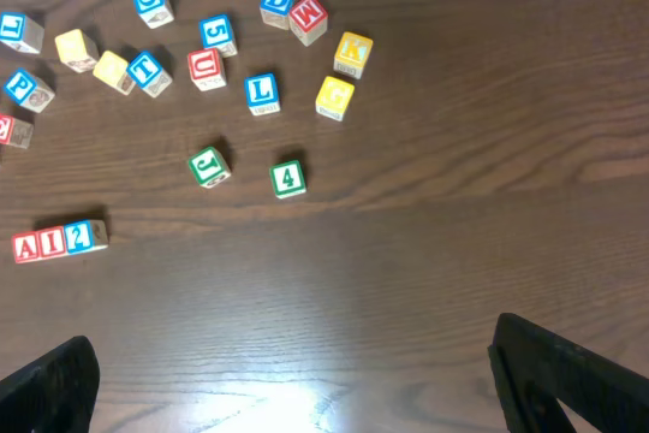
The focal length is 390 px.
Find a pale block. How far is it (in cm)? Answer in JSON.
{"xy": [77, 48], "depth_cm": 41.0}
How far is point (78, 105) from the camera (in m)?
0.441
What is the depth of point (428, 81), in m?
0.405
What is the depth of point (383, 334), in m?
0.398
